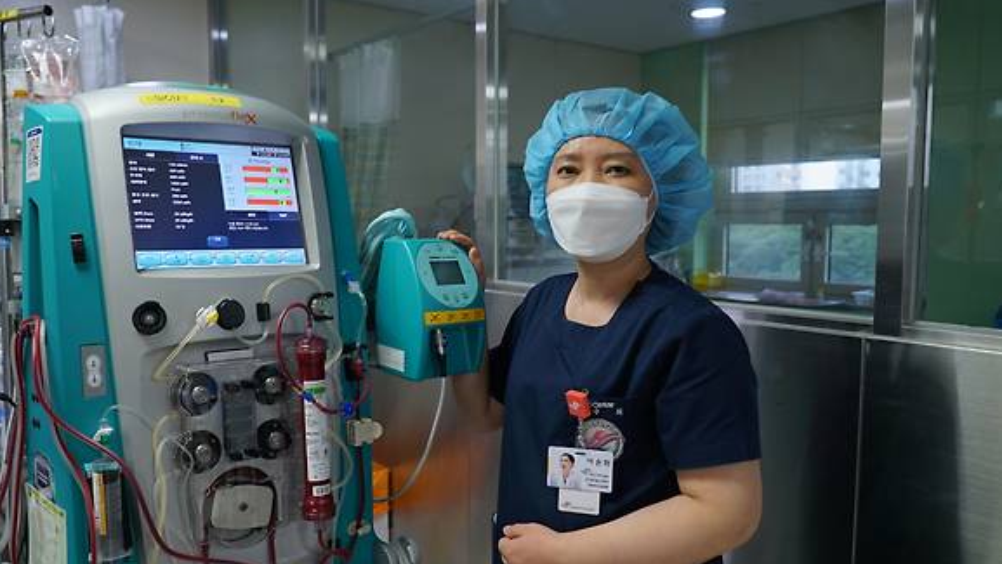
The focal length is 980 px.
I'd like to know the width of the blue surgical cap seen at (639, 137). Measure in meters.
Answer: 0.25
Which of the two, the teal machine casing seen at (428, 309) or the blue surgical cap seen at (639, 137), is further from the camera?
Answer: teal machine casing
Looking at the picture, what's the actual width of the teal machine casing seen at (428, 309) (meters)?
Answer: 0.17
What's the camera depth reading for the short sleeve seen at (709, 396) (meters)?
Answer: 1.15
